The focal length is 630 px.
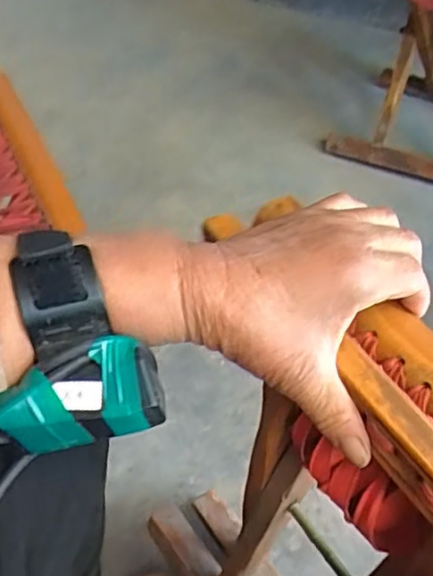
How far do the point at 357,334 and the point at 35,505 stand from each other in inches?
7.41

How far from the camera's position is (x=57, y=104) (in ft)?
3.98

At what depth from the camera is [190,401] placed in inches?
29.64

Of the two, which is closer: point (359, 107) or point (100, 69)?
point (359, 107)

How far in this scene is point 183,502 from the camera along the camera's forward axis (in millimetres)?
676

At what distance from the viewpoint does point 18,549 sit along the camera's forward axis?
11.79 inches

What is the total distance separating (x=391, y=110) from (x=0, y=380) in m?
0.88

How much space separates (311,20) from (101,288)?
3.995 feet

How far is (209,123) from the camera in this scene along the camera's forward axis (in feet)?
3.91

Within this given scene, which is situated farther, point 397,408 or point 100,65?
point 100,65

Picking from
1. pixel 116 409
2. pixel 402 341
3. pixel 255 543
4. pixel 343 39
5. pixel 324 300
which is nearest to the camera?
pixel 116 409

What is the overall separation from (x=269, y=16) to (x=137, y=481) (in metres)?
1.03

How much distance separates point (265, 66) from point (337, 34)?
10.22 inches

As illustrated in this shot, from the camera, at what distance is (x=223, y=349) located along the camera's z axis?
30.0 cm

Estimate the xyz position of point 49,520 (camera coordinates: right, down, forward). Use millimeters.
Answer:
(-85, 118, 317)

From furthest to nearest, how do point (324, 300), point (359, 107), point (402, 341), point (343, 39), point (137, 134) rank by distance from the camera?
point (343, 39)
point (137, 134)
point (359, 107)
point (402, 341)
point (324, 300)

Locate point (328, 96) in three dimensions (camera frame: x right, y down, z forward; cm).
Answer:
(19.3, -32.0, 111.6)

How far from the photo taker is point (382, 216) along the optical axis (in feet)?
1.11

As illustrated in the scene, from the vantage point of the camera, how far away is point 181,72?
123.8 cm

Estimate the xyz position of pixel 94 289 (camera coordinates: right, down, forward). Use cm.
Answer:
(-5.3, 0.2, 28.4)

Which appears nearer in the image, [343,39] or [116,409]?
[116,409]

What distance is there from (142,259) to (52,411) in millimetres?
79

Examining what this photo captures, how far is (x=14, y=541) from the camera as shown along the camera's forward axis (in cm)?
29.8
